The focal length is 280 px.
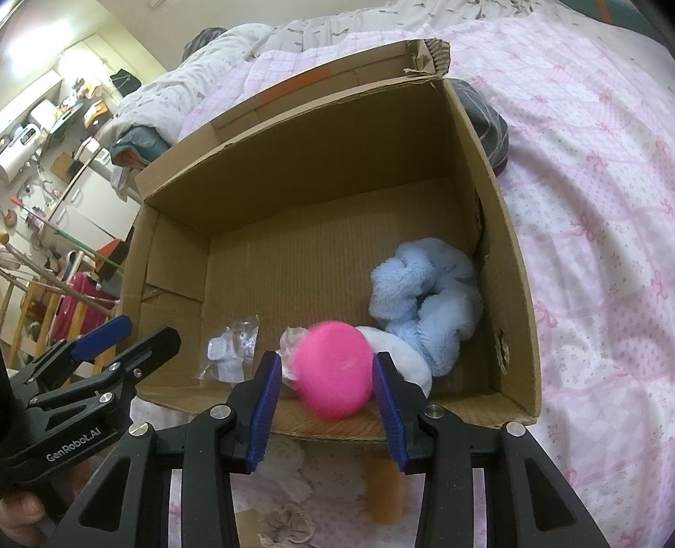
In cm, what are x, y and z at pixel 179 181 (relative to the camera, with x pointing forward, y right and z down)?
(20.6, -13.7, -8.3)

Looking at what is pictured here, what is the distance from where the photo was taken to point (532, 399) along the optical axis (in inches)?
2.92

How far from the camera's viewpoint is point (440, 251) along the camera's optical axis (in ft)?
0.576

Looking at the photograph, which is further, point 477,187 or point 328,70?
point 328,70

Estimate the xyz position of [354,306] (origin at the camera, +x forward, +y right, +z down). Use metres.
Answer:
(0.214, 0.013, 0.025)

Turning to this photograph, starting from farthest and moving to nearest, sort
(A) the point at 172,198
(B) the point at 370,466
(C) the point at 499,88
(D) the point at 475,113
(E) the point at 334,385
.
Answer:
(C) the point at 499,88 → (A) the point at 172,198 → (D) the point at 475,113 → (B) the point at 370,466 → (E) the point at 334,385

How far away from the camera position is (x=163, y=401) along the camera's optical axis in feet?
0.472

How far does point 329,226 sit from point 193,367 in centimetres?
19.9

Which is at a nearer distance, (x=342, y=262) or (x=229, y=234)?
(x=342, y=262)

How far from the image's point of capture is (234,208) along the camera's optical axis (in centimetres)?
25.9

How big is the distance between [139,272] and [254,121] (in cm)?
24.6

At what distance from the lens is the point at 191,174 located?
20.1cm

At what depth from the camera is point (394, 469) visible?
0.131m

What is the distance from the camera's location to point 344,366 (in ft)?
0.373

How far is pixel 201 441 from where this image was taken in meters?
0.059

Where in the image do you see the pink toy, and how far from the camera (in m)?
(333,369), 0.112 m

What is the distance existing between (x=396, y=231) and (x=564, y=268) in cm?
14.4

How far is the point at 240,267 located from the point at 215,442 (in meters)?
0.234

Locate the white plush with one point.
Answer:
(403,358)
